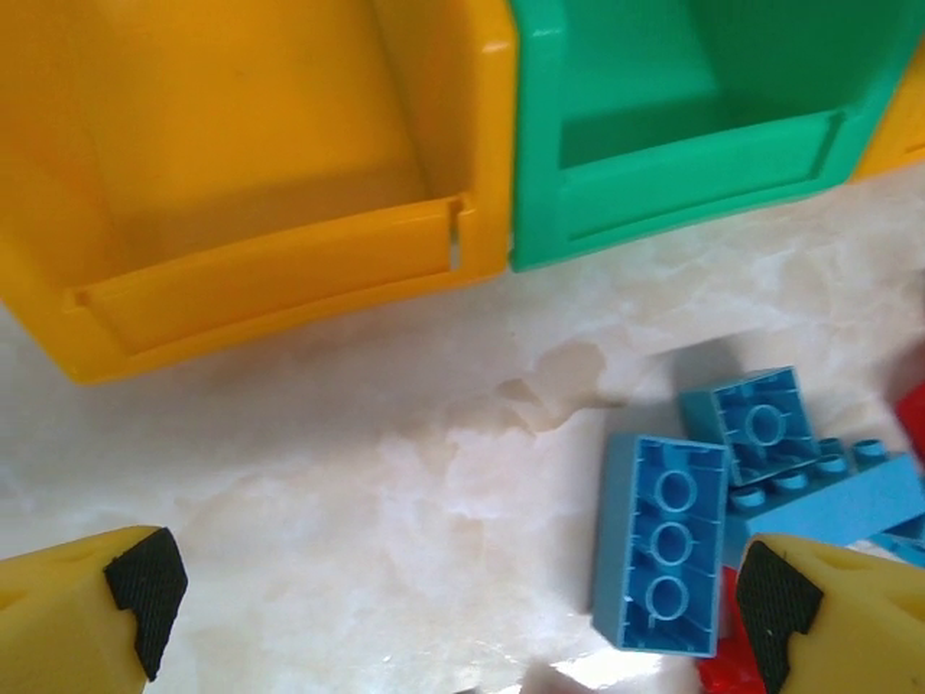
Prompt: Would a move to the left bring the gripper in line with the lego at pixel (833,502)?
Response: no

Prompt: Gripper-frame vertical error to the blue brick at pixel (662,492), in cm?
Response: 4.8cm down

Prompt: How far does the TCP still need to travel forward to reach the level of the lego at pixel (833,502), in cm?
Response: 6.7cm

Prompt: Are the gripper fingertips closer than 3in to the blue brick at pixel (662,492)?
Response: no

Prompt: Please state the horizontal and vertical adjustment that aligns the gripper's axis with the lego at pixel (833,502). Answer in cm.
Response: 11.6cm right, then 4.6cm down

